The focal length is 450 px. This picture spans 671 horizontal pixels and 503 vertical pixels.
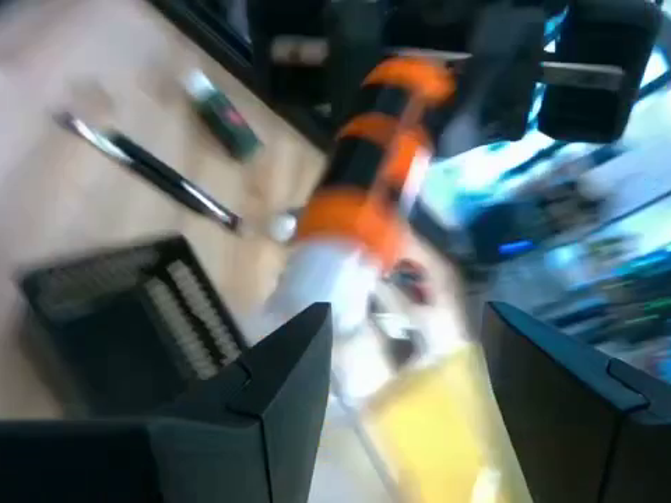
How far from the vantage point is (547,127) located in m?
0.21

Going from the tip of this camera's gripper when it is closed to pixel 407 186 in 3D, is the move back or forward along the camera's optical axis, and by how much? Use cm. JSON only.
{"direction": "forward", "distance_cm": 4.1}

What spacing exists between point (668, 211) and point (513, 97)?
3.76 metres

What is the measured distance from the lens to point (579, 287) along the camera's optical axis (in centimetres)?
336.5

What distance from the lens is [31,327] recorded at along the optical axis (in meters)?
0.28

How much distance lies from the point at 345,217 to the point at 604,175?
3.88 meters

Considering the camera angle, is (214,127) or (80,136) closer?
(80,136)

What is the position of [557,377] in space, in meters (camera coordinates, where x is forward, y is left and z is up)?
(0.069, -0.035, -0.020)

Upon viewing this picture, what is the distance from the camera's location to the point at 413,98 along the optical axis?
154 millimetres

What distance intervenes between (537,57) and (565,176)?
3773mm

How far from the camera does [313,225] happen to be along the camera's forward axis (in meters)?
0.13

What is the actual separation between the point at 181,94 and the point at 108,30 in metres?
0.09

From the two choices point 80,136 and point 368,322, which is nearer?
point 80,136

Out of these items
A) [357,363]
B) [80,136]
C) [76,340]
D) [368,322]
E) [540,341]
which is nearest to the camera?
[540,341]

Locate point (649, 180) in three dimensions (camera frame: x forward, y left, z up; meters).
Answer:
(3.202, -2.352, 0.529)

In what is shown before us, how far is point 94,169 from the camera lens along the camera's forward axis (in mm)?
371

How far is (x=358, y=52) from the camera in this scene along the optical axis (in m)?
0.19

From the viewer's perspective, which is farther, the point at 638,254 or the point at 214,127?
the point at 638,254

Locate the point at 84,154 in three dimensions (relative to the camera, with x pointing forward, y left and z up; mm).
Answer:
(371, 194, 76)

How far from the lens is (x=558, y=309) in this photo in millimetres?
3436

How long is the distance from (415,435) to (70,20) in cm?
51.2

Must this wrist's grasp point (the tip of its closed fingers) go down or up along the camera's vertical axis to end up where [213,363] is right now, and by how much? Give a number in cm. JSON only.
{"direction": "down", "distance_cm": 6.2}

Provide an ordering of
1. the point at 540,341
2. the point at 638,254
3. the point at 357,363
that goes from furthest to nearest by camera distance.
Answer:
the point at 638,254 > the point at 357,363 > the point at 540,341

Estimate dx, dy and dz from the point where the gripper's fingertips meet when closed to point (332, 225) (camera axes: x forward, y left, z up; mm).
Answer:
(24, 21, 25)

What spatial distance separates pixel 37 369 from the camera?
0.899 ft

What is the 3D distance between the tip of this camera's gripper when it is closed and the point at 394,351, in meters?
0.47

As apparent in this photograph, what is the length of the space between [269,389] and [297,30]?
8.21 inches
